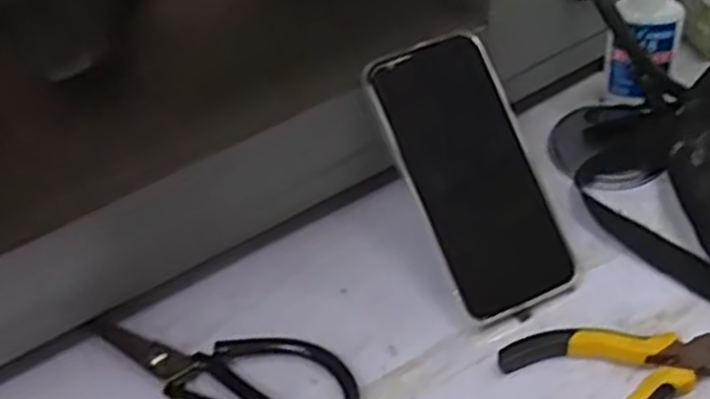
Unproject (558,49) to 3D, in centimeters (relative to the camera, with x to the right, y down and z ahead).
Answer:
(13.6, -9.8, 53.0)

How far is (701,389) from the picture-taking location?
0.40 metres

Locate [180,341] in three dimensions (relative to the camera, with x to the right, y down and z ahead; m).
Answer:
(-0.101, 0.086, 0.478)

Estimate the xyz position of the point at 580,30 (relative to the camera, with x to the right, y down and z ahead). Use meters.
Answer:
(0.151, -0.110, 0.531)

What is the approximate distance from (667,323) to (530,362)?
86 millimetres

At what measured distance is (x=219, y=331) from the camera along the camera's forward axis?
481 millimetres

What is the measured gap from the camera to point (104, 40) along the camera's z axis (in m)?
0.52

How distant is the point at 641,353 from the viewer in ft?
1.35

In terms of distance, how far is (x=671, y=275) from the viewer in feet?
1.50

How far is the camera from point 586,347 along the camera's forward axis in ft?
1.38

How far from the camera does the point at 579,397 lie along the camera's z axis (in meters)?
0.41

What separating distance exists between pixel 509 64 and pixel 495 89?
0.04 m

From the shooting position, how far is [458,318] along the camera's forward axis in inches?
17.99

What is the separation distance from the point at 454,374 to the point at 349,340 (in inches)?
2.63

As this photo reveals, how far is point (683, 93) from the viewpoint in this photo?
0.53m
